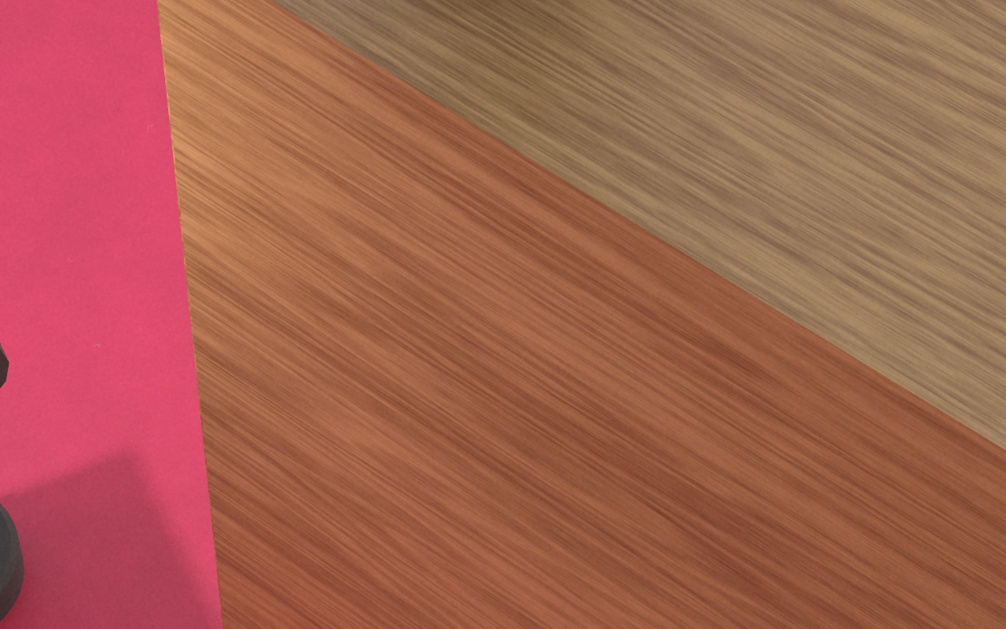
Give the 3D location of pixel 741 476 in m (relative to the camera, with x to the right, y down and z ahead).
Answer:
(0.089, 0.060, 0.968)

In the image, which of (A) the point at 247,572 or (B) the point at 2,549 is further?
(B) the point at 2,549

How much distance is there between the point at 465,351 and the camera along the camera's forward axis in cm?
103.5

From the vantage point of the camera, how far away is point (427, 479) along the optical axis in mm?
1139

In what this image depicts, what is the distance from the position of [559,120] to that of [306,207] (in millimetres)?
156

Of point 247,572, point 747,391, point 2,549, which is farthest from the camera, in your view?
point 2,549

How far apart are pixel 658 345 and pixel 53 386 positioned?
70.9 centimetres

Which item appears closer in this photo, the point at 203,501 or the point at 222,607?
the point at 222,607

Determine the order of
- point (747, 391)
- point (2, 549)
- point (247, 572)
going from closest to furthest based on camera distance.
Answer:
point (747, 391) < point (247, 572) < point (2, 549)

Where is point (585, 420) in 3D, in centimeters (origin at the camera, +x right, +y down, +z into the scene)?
(3.2, 4.1, 101.3)

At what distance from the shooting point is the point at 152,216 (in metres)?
1.640

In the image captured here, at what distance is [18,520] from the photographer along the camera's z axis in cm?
151.7

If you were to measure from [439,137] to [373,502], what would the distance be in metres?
0.300

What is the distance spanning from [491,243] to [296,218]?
0.377 ft

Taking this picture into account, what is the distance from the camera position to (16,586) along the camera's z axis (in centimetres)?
147.6

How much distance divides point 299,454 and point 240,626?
0.239m

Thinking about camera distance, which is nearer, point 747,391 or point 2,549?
point 747,391

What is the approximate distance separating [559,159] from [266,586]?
505 mm

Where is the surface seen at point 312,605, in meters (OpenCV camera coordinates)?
(-0.097, 0.149, 1.329)

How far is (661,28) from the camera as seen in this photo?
0.941 meters

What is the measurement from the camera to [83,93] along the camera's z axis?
1.692m

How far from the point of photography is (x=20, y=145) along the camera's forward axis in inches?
65.61

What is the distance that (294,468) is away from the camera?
4.010ft
